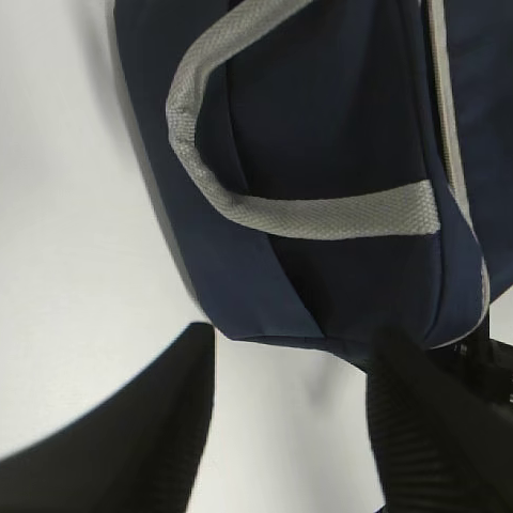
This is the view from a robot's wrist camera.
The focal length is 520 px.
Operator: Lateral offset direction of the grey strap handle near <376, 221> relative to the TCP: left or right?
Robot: Right.
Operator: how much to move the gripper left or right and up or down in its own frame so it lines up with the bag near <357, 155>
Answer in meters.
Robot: Move 0.025 meters right and 0.029 meters up.
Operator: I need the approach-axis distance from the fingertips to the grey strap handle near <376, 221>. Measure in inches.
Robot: 3.6 inches forward.
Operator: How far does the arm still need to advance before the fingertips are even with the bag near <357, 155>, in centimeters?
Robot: 10.8 centimeters more.
